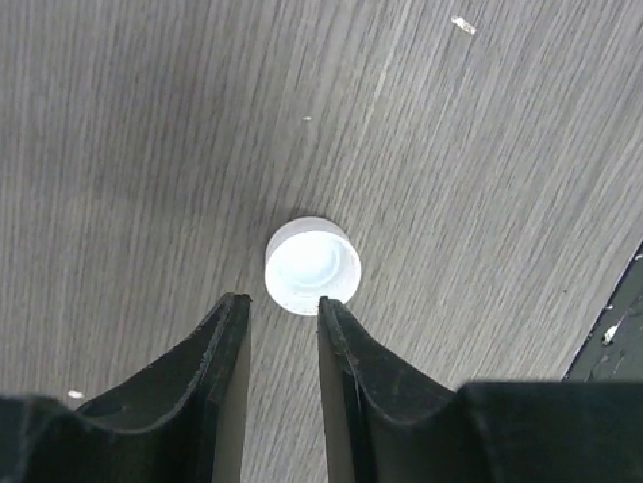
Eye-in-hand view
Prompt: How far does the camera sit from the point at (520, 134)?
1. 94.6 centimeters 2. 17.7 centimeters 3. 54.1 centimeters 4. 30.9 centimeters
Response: 2.

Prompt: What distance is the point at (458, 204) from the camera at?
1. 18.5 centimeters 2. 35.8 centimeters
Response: 1.

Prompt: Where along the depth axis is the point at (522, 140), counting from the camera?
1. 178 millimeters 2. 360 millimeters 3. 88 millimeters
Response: 1.

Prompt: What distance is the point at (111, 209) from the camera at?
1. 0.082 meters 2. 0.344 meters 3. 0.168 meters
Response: 3.

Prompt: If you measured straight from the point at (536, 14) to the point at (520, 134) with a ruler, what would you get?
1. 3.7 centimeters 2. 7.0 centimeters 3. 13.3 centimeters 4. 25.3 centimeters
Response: 1.

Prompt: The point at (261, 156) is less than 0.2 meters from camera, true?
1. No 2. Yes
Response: 2.

